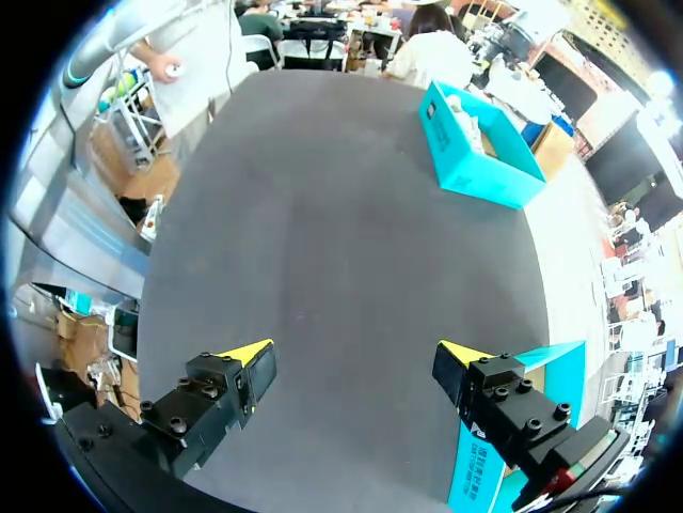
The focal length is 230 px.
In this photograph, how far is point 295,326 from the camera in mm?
343

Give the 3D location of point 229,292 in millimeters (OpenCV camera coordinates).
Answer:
(-217, 50, 340)

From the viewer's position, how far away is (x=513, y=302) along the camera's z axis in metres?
0.43

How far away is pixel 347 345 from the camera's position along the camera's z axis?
0.35 meters

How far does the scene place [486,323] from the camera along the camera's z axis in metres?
0.40

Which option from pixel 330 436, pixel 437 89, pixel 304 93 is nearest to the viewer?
pixel 330 436

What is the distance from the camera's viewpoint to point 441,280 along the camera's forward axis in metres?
0.42

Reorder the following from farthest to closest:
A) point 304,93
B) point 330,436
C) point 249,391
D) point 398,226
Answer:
point 304,93
point 398,226
point 330,436
point 249,391

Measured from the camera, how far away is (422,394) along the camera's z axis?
1.105 feet

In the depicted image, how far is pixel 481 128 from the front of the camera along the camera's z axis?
25.36 inches

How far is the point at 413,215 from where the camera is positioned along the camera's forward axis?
1.496 feet

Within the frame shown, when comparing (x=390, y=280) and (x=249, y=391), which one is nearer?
(x=249, y=391)

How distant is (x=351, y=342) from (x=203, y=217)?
1.235 ft

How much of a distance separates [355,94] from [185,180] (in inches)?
22.90

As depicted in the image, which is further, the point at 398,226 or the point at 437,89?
the point at 437,89

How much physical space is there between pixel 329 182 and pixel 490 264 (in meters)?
0.41

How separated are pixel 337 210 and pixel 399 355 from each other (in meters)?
0.29

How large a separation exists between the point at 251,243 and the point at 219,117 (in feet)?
1.56

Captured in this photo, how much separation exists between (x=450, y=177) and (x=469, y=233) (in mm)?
135

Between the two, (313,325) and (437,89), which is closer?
(313,325)

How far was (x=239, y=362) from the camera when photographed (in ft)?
0.24

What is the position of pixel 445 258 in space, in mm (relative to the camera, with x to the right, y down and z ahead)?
(182, -10, 436)

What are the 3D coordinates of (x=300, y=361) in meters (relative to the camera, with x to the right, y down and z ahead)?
(-0.089, 0.157, 0.326)
